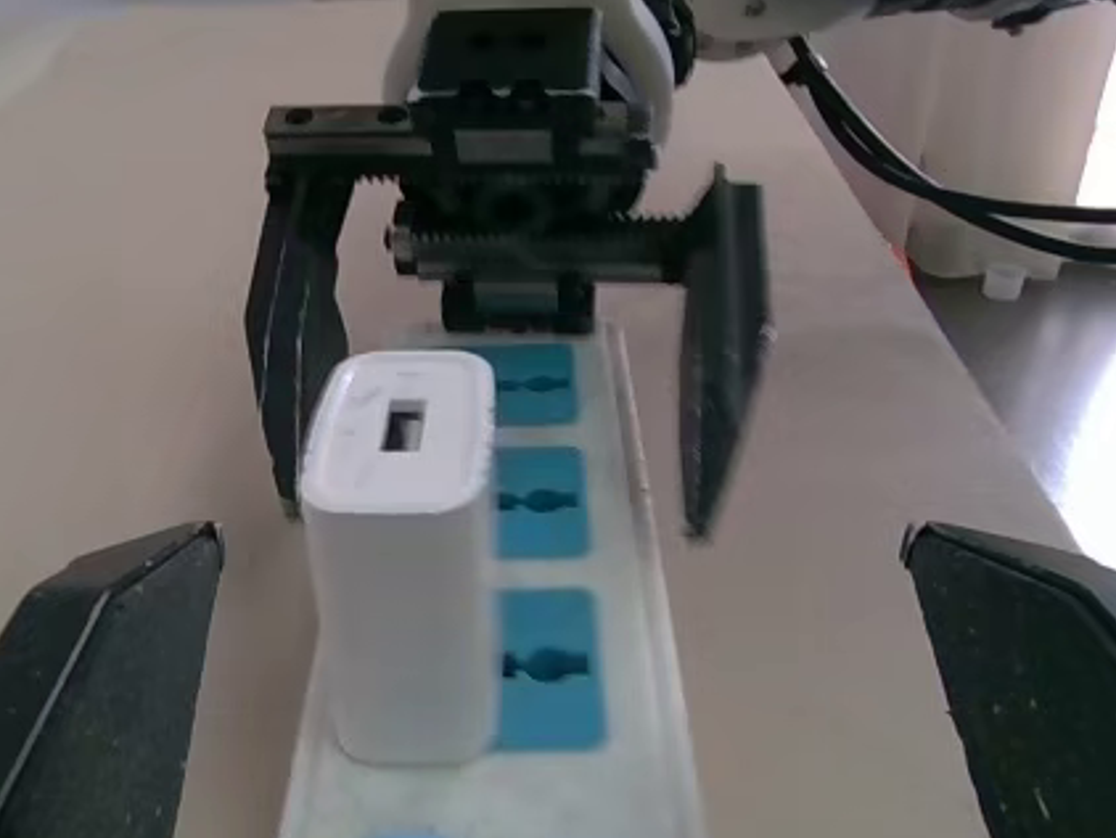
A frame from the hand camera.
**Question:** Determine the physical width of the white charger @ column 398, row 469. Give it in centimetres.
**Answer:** 2.1 centimetres

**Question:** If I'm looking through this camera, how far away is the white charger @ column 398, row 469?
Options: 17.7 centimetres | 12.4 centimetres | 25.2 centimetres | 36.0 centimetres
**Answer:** 12.4 centimetres

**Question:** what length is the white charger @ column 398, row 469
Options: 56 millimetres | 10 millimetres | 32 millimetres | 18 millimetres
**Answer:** 56 millimetres

